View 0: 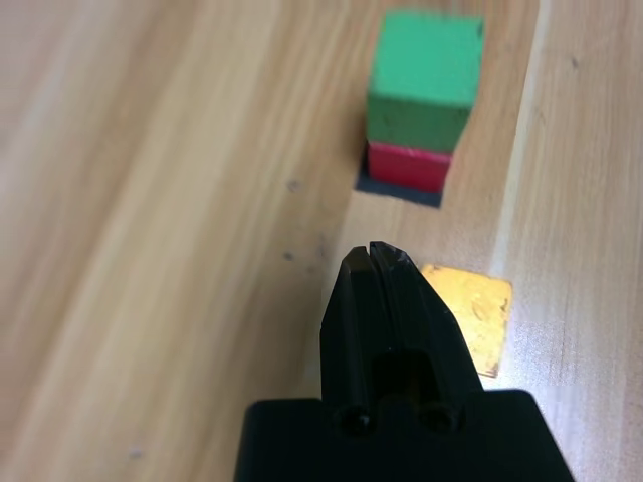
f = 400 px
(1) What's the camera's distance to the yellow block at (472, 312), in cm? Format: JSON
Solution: {"value_cm": 16.5}
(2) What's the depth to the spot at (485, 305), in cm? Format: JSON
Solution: {"value_cm": 16.6}
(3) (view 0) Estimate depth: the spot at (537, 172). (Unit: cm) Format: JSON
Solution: {"value_cm": 21.8}
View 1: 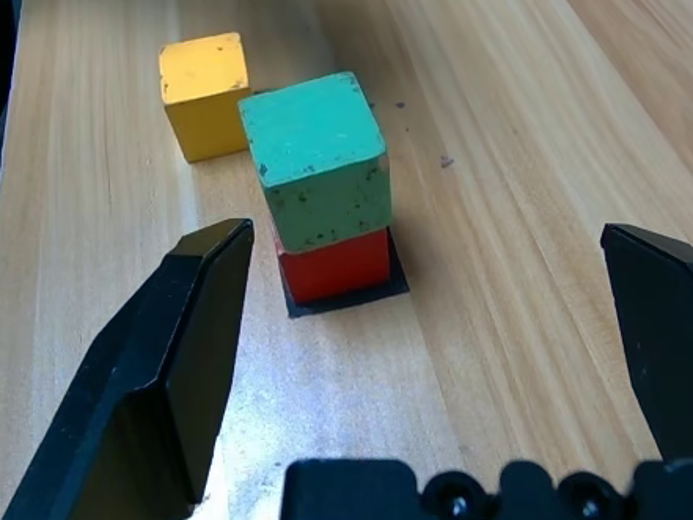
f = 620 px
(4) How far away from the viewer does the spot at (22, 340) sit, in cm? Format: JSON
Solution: {"value_cm": 25.3}
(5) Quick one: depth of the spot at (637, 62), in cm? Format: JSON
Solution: {"value_cm": 30.5}
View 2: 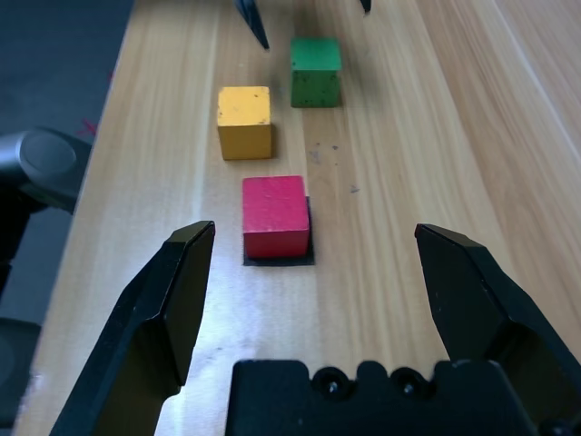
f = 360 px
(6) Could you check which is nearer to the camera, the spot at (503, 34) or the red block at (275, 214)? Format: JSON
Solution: {"value": "red block at (275, 214)"}
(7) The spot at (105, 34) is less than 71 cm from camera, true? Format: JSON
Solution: {"value": false}
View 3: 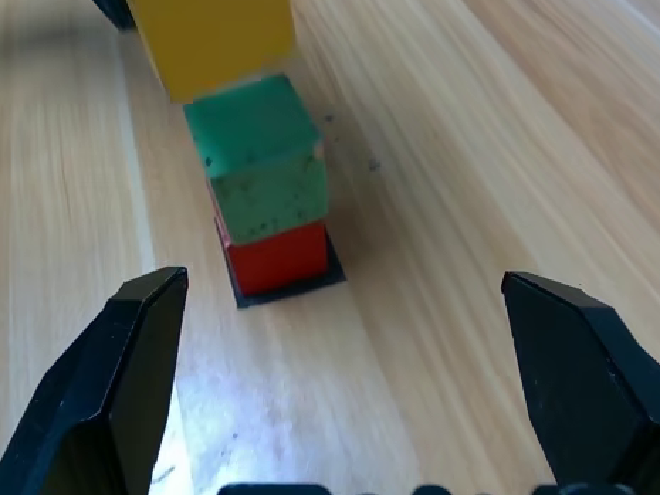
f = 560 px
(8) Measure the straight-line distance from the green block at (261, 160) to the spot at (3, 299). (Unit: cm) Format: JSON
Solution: {"value_cm": 15.1}
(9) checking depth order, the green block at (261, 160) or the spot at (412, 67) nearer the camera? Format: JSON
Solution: {"value": "green block at (261, 160)"}
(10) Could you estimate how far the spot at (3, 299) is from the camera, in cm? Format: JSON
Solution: {"value_cm": 24.7}
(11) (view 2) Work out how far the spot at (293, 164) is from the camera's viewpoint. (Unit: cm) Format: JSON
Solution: {"value_cm": 28.5}
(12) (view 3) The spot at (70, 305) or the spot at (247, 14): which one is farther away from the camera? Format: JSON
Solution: {"value": "spot at (70, 305)"}
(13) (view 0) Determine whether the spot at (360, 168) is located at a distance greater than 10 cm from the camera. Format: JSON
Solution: {"value": true}
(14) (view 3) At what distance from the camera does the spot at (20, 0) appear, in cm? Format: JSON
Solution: {"value_cm": 39.8}
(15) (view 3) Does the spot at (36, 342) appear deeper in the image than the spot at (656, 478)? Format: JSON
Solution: {"value": true}
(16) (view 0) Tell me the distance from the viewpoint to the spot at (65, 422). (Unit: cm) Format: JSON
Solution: {"value_cm": 20.6}
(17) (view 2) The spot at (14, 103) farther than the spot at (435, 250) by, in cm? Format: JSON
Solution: {"value_cm": 123.3}
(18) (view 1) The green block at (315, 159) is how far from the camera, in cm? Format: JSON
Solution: {"value_cm": 19.2}
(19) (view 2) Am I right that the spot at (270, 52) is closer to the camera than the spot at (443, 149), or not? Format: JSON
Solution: {"value": false}
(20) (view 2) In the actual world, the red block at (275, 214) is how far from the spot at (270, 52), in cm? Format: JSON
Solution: {"value_cm": 21.0}
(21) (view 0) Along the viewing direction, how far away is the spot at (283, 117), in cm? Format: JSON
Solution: {"value_cm": 24.5}
